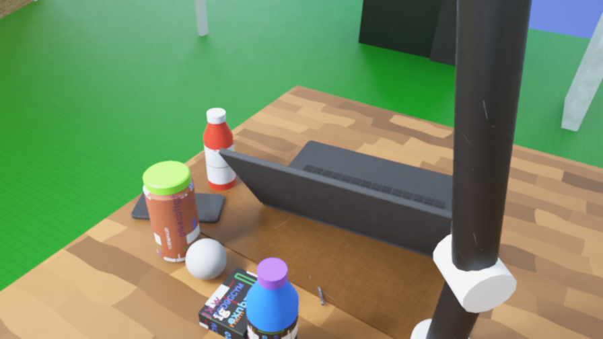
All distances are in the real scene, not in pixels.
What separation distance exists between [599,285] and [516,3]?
1.839 feet

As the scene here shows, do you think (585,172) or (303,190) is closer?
(303,190)

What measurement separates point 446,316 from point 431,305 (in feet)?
0.47

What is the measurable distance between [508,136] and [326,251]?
0.40 meters

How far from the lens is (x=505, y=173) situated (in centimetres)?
32.5

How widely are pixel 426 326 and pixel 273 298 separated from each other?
0.680 feet

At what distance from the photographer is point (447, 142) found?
93.9 centimetres

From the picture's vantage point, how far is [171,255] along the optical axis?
616mm

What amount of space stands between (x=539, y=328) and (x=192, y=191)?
49.6 cm

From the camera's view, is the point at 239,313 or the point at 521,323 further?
the point at 521,323

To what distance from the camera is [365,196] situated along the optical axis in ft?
1.65

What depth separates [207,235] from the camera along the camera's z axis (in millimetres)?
674

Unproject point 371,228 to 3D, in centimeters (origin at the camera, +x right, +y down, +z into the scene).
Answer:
(10.3, 8.7, 62.8)

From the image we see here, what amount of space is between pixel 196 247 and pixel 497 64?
0.45 m

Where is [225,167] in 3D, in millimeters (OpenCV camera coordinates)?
(-132, -4, 741)

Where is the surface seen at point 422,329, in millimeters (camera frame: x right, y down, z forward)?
(145, 191, 510)

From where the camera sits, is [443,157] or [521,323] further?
[443,157]

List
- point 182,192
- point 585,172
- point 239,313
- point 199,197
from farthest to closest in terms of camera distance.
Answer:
point 585,172, point 199,197, point 182,192, point 239,313

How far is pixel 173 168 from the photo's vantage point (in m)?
0.58

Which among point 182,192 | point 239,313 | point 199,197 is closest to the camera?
point 239,313

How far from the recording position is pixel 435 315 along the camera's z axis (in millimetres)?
466

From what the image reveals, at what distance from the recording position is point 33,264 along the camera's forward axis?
1609mm

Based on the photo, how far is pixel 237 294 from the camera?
55.6cm
